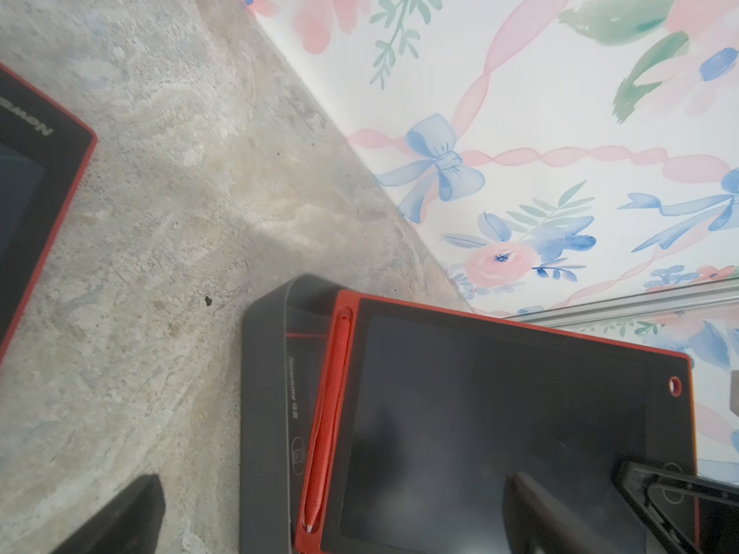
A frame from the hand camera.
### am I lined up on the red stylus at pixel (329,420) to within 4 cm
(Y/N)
N

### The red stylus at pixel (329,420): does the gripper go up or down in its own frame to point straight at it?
down

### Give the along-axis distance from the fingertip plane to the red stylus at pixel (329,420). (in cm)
9.0

